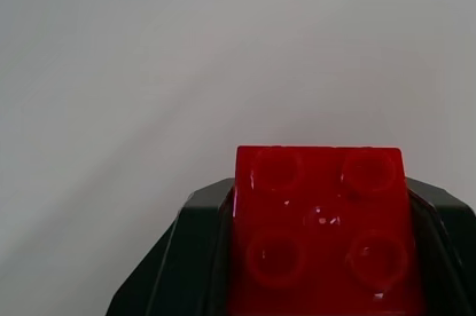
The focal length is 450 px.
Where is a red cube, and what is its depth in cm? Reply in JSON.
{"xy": [322, 244], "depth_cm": 7.4}
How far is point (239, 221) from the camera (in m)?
0.08
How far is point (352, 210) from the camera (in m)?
0.08
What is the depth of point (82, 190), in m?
0.12
